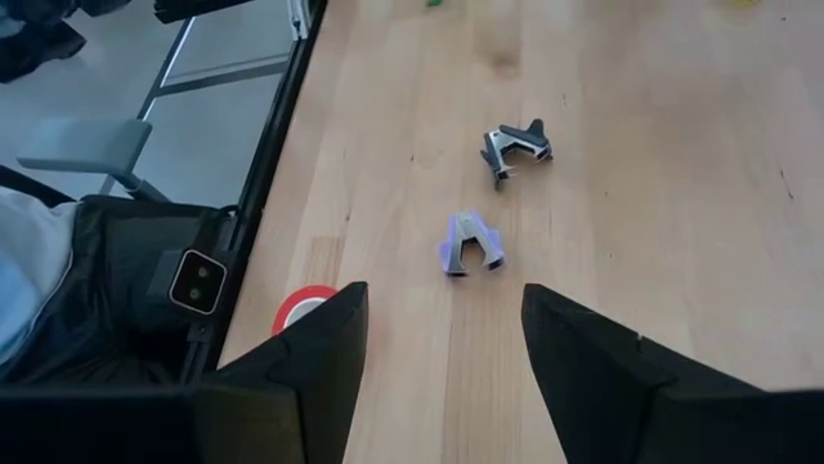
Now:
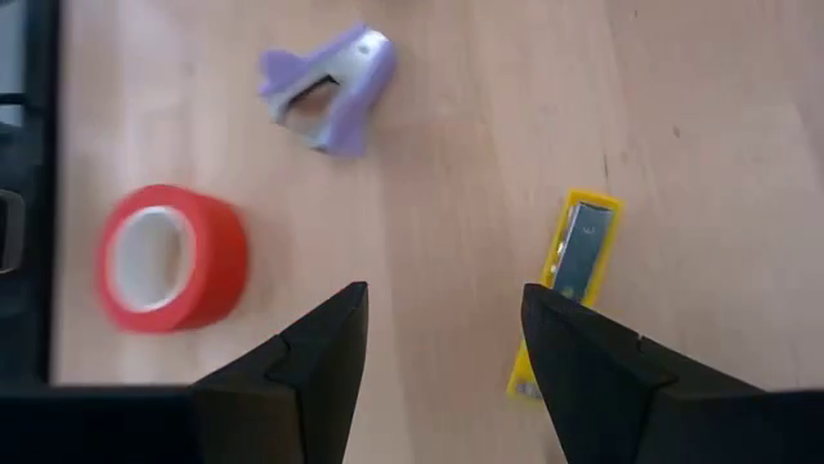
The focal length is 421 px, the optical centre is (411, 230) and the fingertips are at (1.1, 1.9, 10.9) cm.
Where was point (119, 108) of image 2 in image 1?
[296, 231]
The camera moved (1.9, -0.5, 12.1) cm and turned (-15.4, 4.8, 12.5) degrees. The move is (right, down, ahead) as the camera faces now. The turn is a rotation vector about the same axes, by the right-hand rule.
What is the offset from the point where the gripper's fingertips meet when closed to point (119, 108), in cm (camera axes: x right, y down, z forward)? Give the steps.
Same point in image 1: (296, 231)
Lens distortion: small
With the camera's turn undone = (296, 231) rotated by (15.4, -4.8, -12.5) degrees = (244, 145)
Shift in x = 244 - 119 = 125 px
Pixels from centre = 244 - 411 = -167 px
Depth = (focal length * move right - pixels from centre * move ahead) / shift = (421 * 1.9 - (-167) * 12.1) / 125 = (799.9 - (-2020.7)) / 125 = 2820.6 / 125 = 22.6 cm
Right of the camera ~ -15.9 cm
Down from the camera ~ -6.6 cm
Offset = (right, down, depth) - fingertips = (-15.9, -6.6, 22.6) - (1.1, 1.9, 10.9) = (-17.0, -8.5, 11.7) cm
If I closed now, would that point be between the fingertips? no
